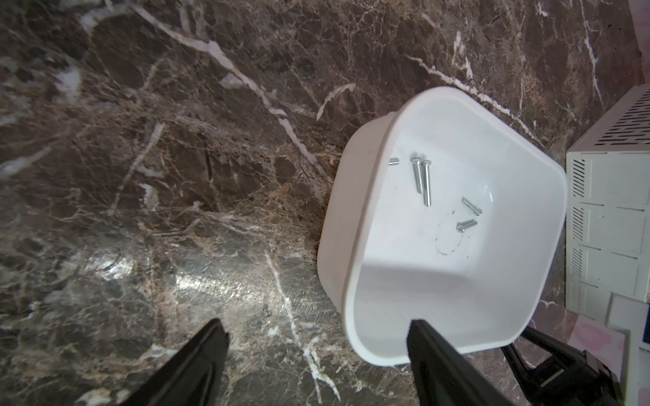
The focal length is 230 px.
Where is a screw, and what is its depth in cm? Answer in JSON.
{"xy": [416, 161], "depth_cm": 20.8}
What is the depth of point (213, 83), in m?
0.135
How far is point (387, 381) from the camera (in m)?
0.251
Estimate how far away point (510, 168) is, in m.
0.217
